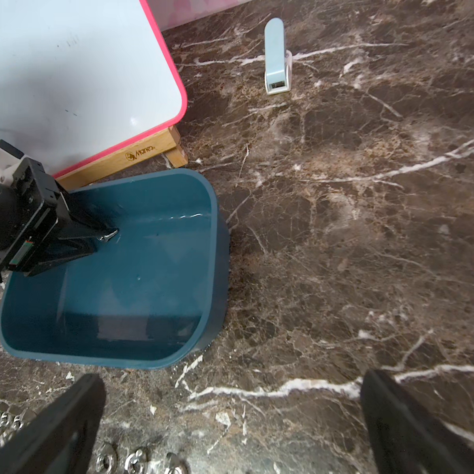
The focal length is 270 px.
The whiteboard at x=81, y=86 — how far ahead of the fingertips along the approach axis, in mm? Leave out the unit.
251
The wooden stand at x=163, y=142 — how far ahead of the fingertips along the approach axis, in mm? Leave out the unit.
244
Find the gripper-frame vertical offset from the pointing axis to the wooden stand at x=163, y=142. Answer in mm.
45 up
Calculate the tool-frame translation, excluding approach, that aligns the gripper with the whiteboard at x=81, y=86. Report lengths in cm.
16 left, 10 up
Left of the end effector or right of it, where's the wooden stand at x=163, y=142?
left
